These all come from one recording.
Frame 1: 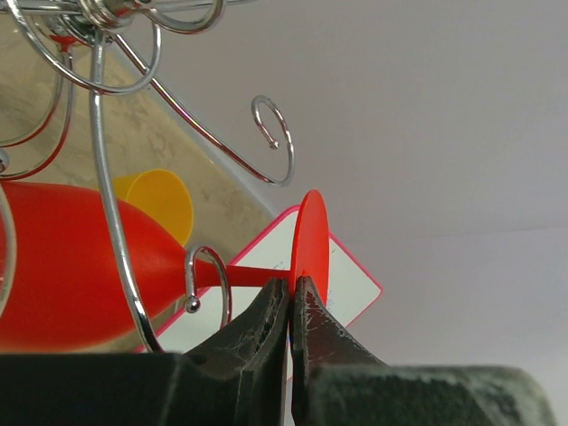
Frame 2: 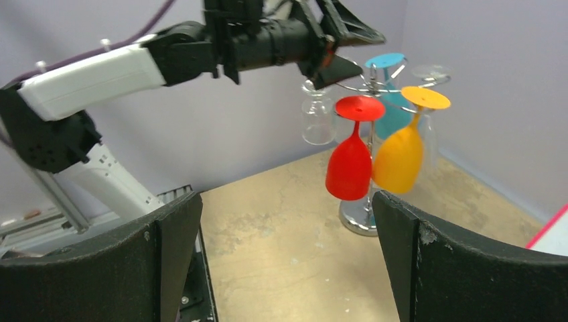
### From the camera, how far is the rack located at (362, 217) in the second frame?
Around 686 mm

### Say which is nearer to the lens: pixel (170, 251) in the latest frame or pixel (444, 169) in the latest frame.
Pixel (170, 251) in the latest frame

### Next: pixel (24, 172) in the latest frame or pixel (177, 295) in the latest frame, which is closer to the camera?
Pixel (177, 295) in the latest frame

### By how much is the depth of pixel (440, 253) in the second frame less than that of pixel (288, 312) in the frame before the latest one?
23 mm

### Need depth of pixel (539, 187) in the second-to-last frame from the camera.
Around 698 mm

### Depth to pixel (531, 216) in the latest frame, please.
Around 648 mm

